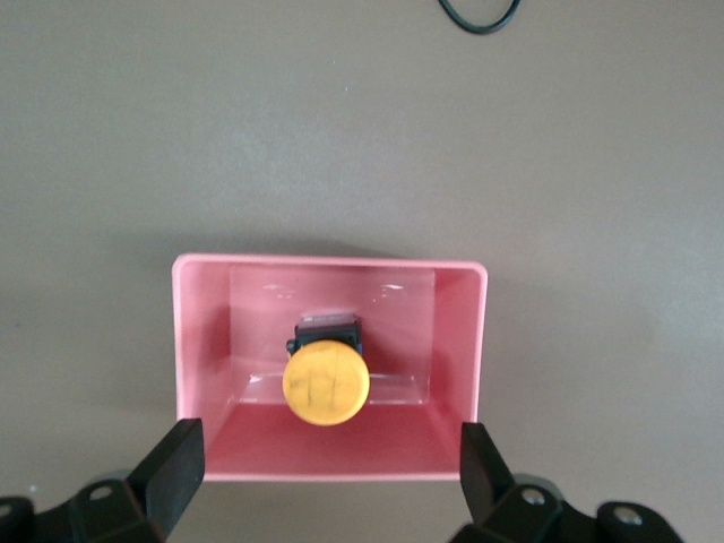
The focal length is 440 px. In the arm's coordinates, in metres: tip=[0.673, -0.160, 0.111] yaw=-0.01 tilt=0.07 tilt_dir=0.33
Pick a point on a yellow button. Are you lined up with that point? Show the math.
Yellow button: pixel (327, 384)
Spot straight below the gripper: (335, 401)
Error right in the image ≈ -0.003 m
Error up in the image ≈ 0.009 m
Image right, in the arm's axes = (cos(yaw), sin(yaw)) = (cos(-0.01), sin(-0.01)) = (1.000, -0.010)
Image up, in the arm's axes = (-sin(yaw), cos(yaw)) = (0.010, 1.000)
Move = error right × image right + error up × image up = -0.003 × (1.000, -0.010) + 0.009 × (0.010, 1.000) = (-0.003, 0.009) m
Target = tip + move = (0.673, -0.160) + (-0.003, 0.009) = (0.670, -0.151) m
Distance to move = √((-0.003)² + 0.009²) = 0.009 m
Lined up (within 0.02 m)? 0.009 < 0.02, so yes
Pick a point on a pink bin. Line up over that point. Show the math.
Pink bin: pixel (192, 338)
Spot straight below the gripper: (335, 401)
Error right in the image ≈ -0.068 m
Error up in the image ≈ 0.025 m
Image right, in the arm's axes = (cos(yaw), sin(yaw)) = (cos(-0.01), sin(-0.01)) = (1.000, -0.010)
Image up, in the arm's axes = (-sin(yaw), cos(yaw)) = (0.010, 1.000)
Move = error right × image right + error up × image up = -0.068 × (1.000, -0.010) + 0.025 × (0.010, 1.000) = (-0.068, 0.026) m
Target = tip + move = (0.673, -0.160) + (-0.068, 0.026) = (0.605, -0.134) m
Distance to move = √((-0.068)² + 0.026²) = 0.073 m
Already lined up (within 0.02 m)? 0.073 ≥ 0.02, so no
